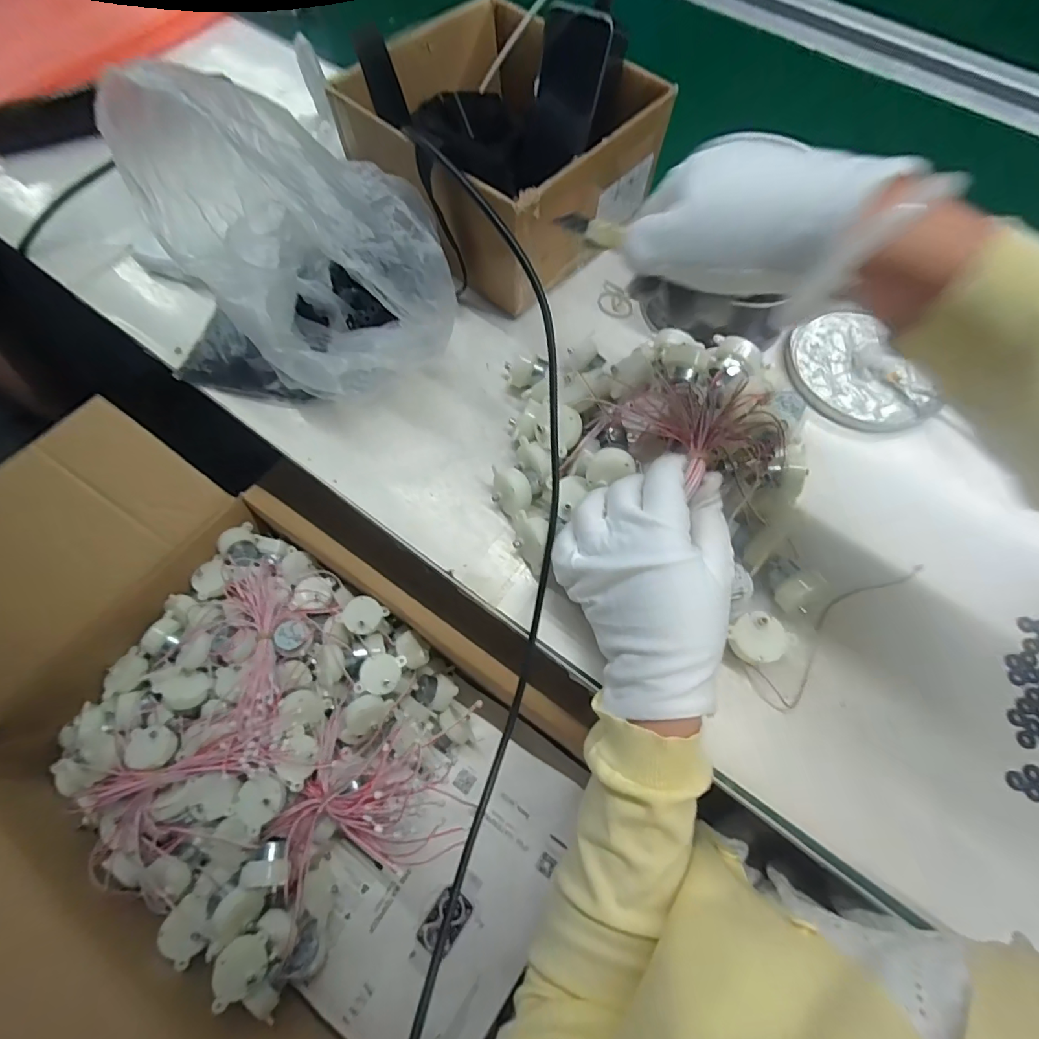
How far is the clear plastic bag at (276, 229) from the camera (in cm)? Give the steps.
Edges: (135, 255), (445, 255)
Actual span ≈ 20.8 cm
Span in the image = 445 − 135 = 310 px
Focal length ≈ 480 px
Distance from the camera = focal length × actual span ÷ span in the image = 480 × 20.8 ÷ 310 = 32.2 cm
